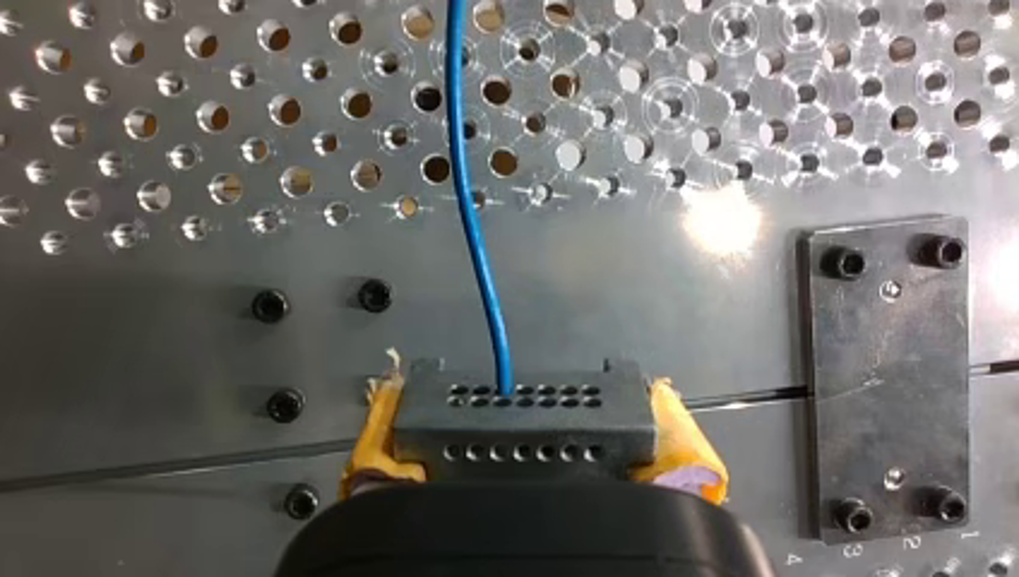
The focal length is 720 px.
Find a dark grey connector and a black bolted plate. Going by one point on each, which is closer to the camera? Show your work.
Dark grey connector: at (529, 402), depth ~ 12.0 cm
Black bolted plate: at (888, 371), depth ~ 22.4 cm
Compare the depths: 12.0 < 22.4
Closer to the camera: dark grey connector
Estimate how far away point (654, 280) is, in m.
0.220
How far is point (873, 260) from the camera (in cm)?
21.8
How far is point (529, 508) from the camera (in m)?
0.079
